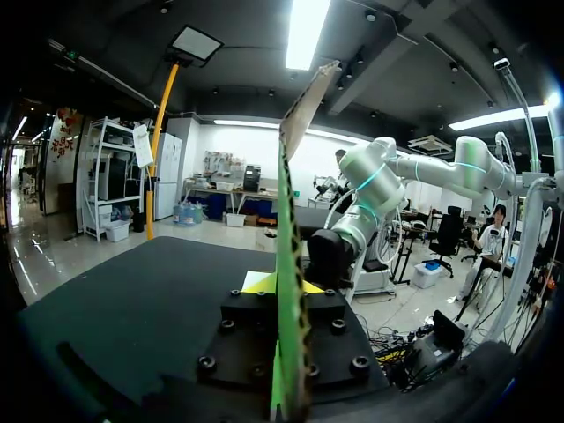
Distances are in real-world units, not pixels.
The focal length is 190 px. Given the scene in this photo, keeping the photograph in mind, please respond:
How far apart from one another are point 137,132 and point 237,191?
11.415 feet

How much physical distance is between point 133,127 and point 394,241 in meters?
6.12

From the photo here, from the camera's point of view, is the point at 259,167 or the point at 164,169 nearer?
the point at 164,169

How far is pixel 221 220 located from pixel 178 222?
1.13 meters

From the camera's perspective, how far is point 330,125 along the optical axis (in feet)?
14.32

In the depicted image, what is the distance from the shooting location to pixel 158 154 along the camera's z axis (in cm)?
326.0

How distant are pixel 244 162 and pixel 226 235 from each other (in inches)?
91.88

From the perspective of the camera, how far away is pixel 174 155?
3.83m

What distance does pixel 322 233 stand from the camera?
326 mm

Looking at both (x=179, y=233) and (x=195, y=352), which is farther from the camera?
(x=179, y=233)

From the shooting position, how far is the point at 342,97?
3220mm

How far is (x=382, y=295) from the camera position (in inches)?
64.28

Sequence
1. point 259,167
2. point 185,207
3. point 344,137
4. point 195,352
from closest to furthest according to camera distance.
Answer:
point 195,352, point 185,207, point 259,167, point 344,137

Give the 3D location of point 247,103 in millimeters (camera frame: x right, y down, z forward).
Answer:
(-941, -2678, 4241)

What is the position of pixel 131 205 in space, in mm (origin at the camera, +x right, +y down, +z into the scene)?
(-2820, -17, 2616)

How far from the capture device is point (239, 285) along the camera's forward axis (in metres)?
0.43

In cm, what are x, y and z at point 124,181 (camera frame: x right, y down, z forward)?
(-270.8, -43.7, 229.5)

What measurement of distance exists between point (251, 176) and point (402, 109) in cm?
412.1

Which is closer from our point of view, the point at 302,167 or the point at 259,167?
the point at 259,167

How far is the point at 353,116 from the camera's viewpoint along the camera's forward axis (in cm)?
433.0

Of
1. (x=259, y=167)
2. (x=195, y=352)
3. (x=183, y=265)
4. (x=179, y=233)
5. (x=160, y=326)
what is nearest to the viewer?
(x=195, y=352)

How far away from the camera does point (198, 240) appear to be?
2.80 meters

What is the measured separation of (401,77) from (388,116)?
2.00 meters
